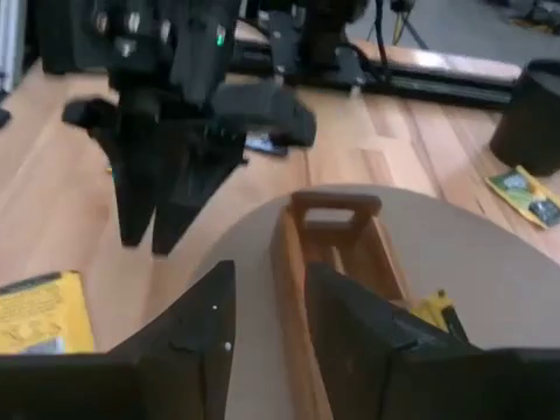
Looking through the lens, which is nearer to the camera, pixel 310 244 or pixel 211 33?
pixel 211 33

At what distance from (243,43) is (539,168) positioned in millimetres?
405

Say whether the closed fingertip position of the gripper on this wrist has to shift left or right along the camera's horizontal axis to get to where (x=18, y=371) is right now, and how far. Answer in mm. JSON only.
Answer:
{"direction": "left", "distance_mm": 23}

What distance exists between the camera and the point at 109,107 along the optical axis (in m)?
0.246

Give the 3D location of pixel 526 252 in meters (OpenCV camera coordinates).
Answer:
(0.234, 0.041, 0.387)

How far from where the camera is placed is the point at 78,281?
0.259 meters

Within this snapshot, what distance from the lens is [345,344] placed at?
0.081m

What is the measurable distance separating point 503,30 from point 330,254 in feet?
13.725

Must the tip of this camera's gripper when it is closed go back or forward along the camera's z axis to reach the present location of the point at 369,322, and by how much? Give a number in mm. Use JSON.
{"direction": "back", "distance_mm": 38}

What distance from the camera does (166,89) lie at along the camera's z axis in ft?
0.705

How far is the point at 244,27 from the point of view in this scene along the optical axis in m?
0.597

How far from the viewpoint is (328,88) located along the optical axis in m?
0.529

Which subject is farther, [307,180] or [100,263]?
[307,180]

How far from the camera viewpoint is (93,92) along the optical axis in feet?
1.385

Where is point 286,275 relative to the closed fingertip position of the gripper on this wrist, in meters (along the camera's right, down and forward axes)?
(0.005, 0.027, 0.160)

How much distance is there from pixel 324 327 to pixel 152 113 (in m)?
0.171

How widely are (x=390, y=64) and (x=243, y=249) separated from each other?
410 millimetres

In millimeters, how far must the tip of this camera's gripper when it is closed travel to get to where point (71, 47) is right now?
143

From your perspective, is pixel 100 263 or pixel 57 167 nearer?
pixel 100 263

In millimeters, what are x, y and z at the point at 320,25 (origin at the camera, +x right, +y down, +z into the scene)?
(49, -233, 486)

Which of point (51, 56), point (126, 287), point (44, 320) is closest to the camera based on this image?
point (51, 56)

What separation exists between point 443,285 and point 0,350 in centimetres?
33.3

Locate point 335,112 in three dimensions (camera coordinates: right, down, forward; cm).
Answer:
(6.9, -12.5, 49.7)

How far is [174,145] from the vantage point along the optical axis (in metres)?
0.218

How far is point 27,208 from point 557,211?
1.735 ft

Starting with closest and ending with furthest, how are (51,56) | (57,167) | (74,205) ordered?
(51,56)
(74,205)
(57,167)

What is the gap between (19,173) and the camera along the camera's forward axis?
31.8 centimetres
